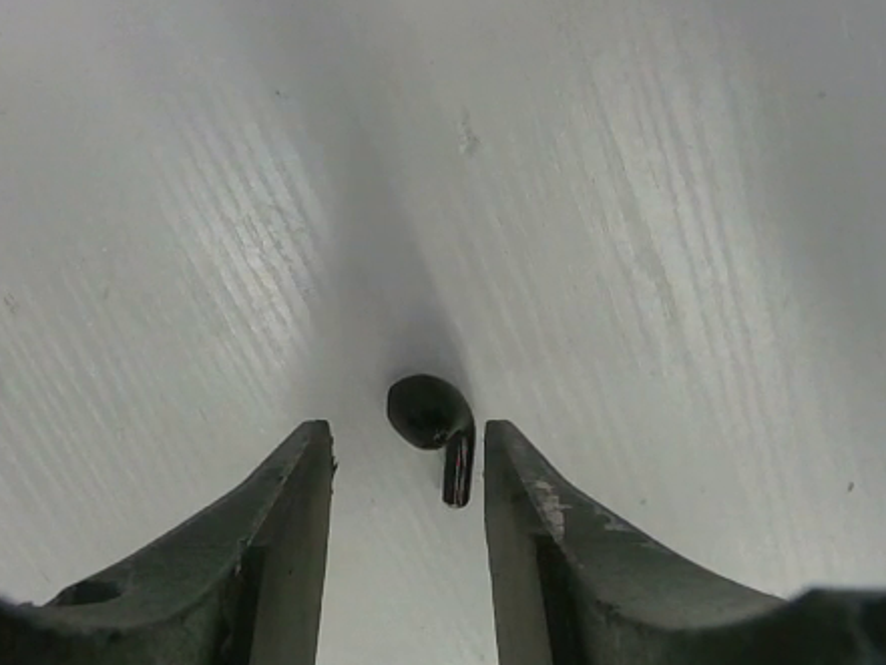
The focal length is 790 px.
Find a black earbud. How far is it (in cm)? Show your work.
Position in the image: (428, 408)
Edges: (405, 378), (471, 475)
Span in the image = sqrt((471 - 405)^2 + (475 - 378)^2) = 117 px
Real span: about 2.6 cm
Distance = focal length * real span / span in the image = 790 * 2.6 / 117 = 17.6 cm
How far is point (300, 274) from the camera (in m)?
0.158
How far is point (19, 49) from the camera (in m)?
0.144
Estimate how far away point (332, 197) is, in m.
0.152
